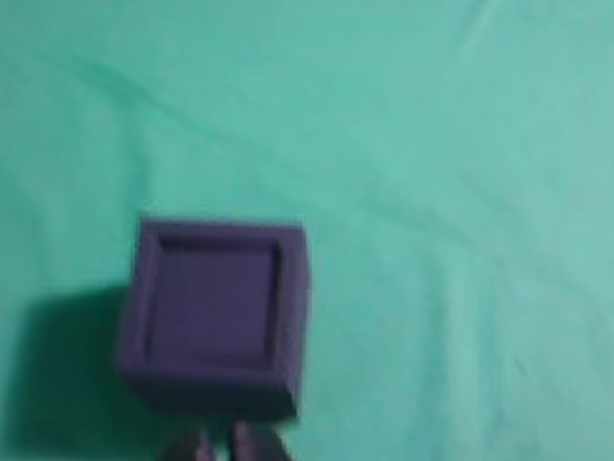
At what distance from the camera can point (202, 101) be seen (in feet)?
1.882

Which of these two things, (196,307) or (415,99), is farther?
(415,99)

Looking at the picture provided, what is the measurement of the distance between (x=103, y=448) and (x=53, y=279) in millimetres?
107

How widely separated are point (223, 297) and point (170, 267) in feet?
0.100

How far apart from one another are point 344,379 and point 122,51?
0.859ft

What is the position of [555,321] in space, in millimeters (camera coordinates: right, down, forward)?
(131, 49, 505)

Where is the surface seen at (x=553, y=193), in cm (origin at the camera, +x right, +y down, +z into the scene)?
(13.8, -2.1, 53.4)

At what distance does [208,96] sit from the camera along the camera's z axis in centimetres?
57.5

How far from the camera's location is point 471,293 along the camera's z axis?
0.513 metres

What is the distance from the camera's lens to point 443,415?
0.489 meters

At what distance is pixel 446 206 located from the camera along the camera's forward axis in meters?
0.535

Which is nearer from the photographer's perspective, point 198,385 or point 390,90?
point 198,385

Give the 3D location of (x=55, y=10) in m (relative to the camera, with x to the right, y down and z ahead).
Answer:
(-0.172, -0.150, 0.612)

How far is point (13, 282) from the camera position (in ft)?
1.745

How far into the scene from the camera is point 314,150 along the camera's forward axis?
555mm

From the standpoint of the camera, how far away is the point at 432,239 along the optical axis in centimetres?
52.8

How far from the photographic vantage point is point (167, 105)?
0.575 metres

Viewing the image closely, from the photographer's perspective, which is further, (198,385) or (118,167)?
(118,167)

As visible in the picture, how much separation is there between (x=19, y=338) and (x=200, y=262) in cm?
15.0

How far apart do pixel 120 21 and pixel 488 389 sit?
1.086ft

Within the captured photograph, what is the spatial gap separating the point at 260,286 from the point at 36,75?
0.263 metres
